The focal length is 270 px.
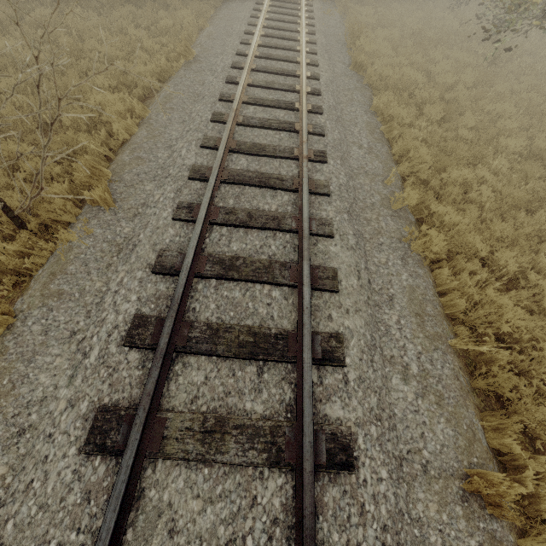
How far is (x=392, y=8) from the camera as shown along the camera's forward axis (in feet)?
46.8

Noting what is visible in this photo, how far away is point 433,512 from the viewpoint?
2.60 meters

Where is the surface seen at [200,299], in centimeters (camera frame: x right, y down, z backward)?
(-91, 34, -345)

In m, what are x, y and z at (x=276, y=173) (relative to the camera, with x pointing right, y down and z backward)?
(0.07, -1.85, -5.09)

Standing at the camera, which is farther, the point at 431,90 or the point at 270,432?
the point at 431,90

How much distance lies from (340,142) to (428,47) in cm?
943

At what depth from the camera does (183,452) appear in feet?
8.20

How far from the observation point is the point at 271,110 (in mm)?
6426

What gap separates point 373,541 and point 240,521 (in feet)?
3.76

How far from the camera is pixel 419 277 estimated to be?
4238 mm

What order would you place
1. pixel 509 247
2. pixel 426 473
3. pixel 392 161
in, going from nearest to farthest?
pixel 426 473 → pixel 509 247 → pixel 392 161

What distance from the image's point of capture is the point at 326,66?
8438mm

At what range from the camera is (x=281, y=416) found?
2.79m

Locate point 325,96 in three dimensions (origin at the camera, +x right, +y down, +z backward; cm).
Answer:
(137, -460, -712)

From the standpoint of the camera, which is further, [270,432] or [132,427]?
[270,432]

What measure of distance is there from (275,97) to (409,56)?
6970mm

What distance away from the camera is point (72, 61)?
299 inches

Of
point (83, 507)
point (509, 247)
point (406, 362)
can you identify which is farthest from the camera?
point (509, 247)

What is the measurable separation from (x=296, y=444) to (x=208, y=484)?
0.85m

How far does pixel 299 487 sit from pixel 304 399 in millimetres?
712

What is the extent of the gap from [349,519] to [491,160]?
8219mm

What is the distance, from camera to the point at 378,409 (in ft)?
9.76

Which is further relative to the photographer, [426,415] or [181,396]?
[426,415]
